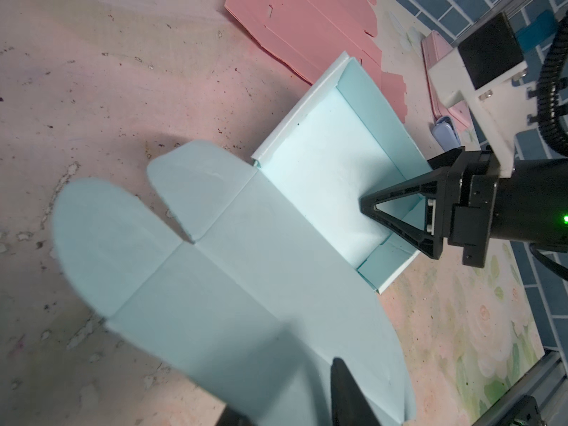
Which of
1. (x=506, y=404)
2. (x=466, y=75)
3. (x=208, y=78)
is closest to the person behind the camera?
(x=466, y=75)

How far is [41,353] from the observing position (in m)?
0.126

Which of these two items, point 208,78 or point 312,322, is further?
point 208,78

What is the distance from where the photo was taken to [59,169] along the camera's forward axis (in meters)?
0.157

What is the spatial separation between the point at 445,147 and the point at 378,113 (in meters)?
0.304

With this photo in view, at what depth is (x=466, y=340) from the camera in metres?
0.319

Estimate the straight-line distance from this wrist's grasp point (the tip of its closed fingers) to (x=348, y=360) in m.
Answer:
0.040

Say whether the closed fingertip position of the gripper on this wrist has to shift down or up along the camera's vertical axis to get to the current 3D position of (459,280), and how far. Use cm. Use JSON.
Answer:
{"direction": "down", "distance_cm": 4.2}

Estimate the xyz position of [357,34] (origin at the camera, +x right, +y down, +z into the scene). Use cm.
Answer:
(11.7, -26.1, 39.6)

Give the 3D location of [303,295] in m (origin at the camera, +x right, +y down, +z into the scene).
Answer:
(0.011, 0.043, 0.129)

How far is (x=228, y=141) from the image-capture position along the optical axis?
0.729 feet

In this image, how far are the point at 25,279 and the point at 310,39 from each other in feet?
1.173

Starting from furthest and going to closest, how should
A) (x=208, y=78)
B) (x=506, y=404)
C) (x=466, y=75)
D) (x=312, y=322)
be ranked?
(x=506, y=404), (x=208, y=78), (x=466, y=75), (x=312, y=322)

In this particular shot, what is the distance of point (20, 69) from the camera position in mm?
165

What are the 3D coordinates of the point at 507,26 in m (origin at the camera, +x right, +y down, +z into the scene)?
(0.135, -0.104, 0.148)

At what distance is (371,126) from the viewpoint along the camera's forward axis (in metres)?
0.239

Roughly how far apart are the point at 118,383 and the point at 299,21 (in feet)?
1.282

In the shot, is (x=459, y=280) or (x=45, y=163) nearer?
(x=45, y=163)

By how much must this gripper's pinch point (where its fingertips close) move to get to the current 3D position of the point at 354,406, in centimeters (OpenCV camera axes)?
(1.7, -0.7, -2.7)

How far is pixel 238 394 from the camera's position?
7.7 cm

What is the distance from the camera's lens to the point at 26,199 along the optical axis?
14.5 cm

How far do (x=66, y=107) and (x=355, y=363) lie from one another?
0.762 feet

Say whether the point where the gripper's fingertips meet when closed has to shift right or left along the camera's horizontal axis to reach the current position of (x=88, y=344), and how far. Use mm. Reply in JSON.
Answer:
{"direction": "left", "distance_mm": 114}

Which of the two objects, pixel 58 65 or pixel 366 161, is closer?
pixel 58 65

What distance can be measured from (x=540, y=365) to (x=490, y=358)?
20.6 cm

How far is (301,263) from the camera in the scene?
14.9 centimetres

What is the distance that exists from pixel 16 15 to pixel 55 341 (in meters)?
0.196
